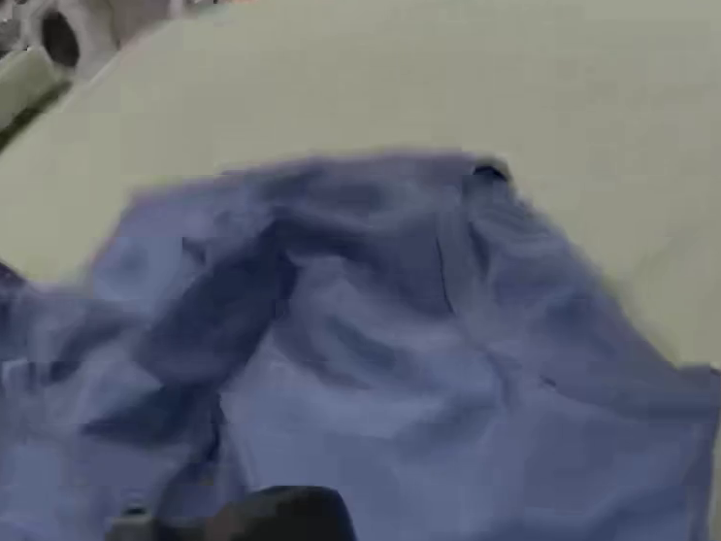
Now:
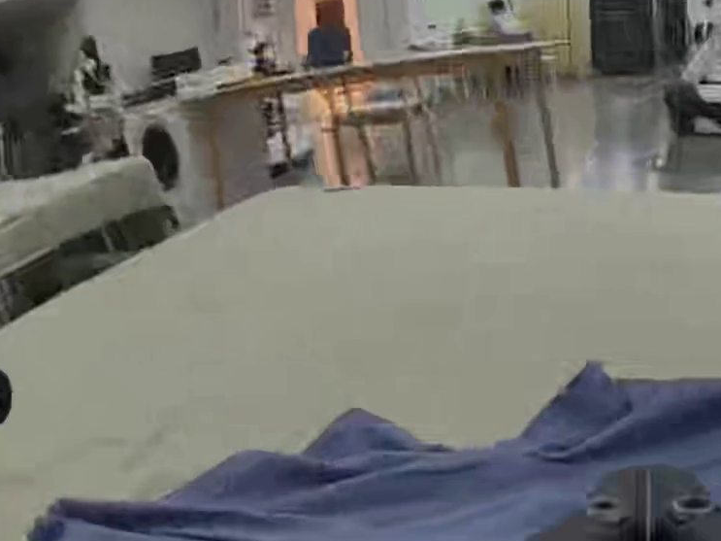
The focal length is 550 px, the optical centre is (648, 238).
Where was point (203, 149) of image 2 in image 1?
[100, 17]
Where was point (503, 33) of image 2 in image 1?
out of view
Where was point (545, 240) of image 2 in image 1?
[391, 7]
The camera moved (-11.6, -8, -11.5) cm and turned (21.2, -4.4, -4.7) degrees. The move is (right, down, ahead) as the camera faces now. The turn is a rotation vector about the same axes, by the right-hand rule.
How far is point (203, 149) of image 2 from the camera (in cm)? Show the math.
In image 1: (100, 17)
Lens distortion: too large to triangulate
Estimated depth ≈ 206.3 cm
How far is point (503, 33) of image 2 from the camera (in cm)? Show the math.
In image 1: out of view, so can't triangulate
Estimated depth ≈ 623.8 cm
